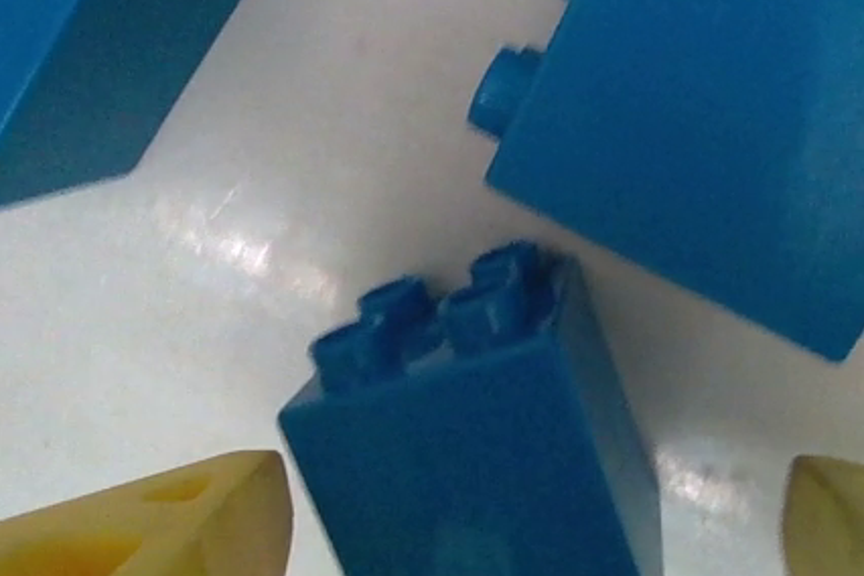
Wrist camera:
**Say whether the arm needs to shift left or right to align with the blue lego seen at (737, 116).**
Right.

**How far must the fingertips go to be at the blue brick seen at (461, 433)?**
18 mm.

